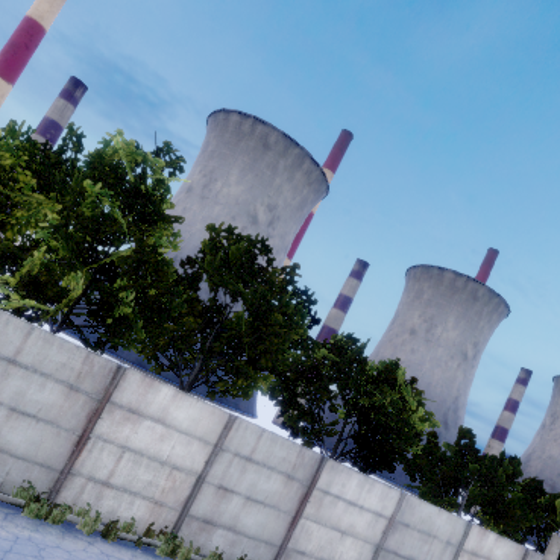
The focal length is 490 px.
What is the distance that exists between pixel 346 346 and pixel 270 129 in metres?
68.5

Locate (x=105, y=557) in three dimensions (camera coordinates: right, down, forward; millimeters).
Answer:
(-3712, 5985, 10147)

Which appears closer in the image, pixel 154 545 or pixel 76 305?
pixel 154 545

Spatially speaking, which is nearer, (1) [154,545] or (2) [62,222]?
(1) [154,545]

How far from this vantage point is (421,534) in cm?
1421

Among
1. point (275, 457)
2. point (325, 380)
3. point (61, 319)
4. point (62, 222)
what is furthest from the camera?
point (325, 380)

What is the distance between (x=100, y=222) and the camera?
49.6 ft

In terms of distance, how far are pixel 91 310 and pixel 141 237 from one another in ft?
8.89

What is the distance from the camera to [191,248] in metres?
79.6

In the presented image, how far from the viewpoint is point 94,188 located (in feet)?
49.7

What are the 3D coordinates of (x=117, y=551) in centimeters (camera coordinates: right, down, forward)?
(-363, 616, 1066)

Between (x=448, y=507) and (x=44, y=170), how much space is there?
21.8 m

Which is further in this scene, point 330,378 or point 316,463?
point 330,378

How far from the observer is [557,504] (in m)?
19.4

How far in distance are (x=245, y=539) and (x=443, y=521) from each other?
263 inches

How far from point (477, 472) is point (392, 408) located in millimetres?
7276

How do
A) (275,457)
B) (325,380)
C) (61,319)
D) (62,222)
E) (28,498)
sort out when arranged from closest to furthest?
(28,498) → (275,457) → (62,222) → (61,319) → (325,380)

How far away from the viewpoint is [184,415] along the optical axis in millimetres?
12565

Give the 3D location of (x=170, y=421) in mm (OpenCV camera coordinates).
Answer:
(-2736, 3673, 12459)

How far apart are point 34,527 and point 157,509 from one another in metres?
2.84

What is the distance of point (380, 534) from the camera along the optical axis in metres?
13.8

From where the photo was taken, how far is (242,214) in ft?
272

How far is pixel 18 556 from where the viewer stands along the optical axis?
889 cm
